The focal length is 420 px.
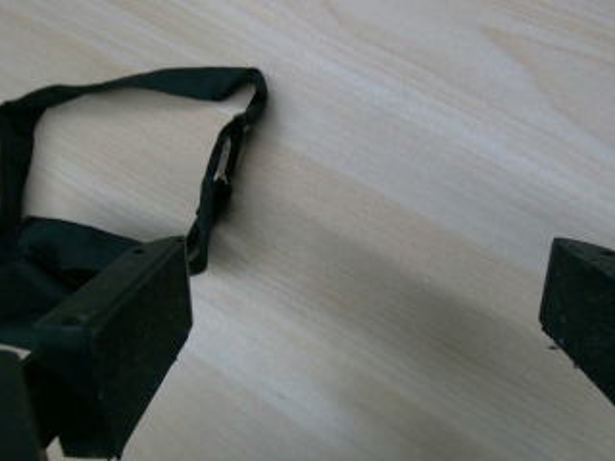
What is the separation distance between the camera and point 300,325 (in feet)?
0.468

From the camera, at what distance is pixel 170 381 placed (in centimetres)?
15.0

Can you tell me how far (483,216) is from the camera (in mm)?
134

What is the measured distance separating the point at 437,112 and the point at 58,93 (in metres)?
0.152

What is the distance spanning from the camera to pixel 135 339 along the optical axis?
0.073 meters

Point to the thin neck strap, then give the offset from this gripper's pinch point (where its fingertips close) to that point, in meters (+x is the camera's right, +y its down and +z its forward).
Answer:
(181, 83), offset (-0.063, -0.063, 0.052)

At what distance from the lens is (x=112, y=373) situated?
67 millimetres

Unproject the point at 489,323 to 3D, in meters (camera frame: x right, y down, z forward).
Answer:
(0.058, 0.030, 0.129)

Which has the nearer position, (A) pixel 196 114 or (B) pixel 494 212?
(B) pixel 494 212

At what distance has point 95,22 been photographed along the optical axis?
0.180 m

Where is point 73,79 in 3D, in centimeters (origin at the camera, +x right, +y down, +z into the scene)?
(-9.7, -6.3, 17.8)

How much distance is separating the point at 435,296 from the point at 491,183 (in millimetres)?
42

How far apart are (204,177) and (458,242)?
9.1 centimetres

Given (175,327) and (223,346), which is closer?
(175,327)

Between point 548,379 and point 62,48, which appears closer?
point 548,379

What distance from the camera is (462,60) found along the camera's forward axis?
14.3 cm

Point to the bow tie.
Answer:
[27, 269]

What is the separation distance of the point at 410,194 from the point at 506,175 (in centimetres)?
3.2

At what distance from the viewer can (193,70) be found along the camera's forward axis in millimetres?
163
